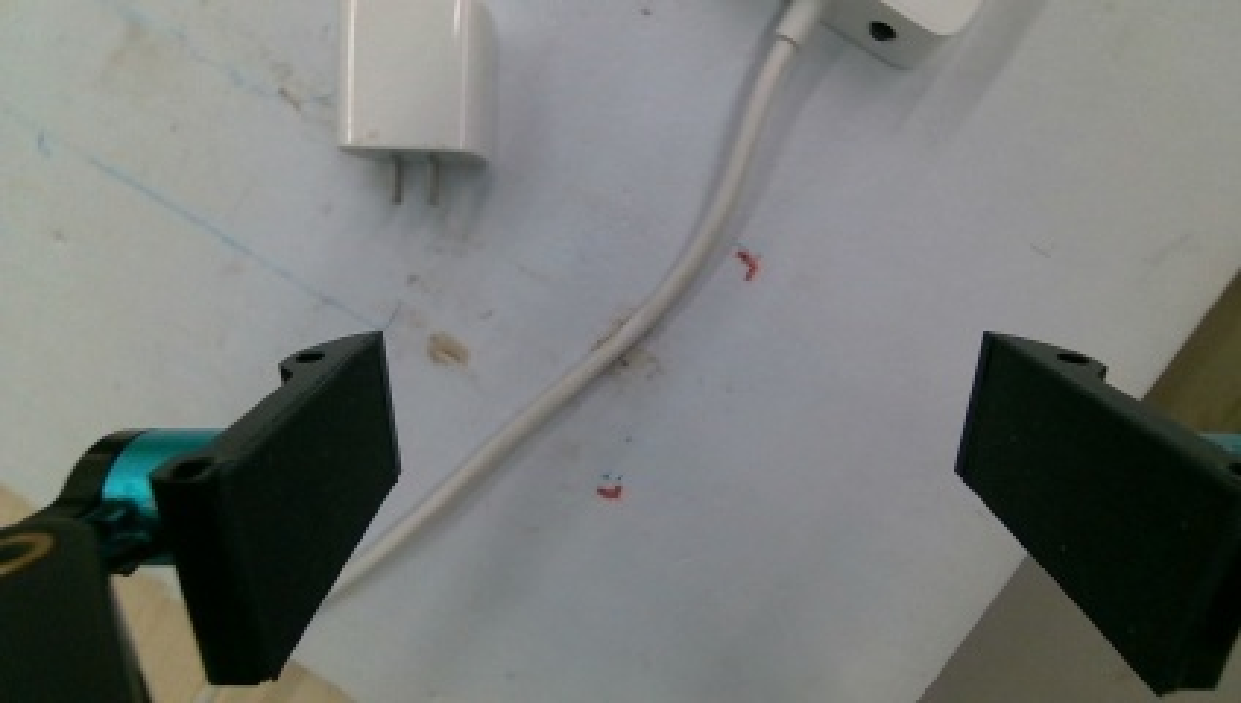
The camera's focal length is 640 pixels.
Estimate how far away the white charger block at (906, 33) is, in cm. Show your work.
Physical size ≈ 3.7 cm
Opposite edges: (841, 33), (958, 33)
Size in pixels = 958 − 841 = 117 px
Distance = focal length × physical size ÷ size in pixels = 640 × 3.7 ÷ 117 = 20.2 cm
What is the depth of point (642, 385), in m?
0.231
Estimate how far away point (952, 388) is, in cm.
22.8
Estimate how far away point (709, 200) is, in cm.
22.2
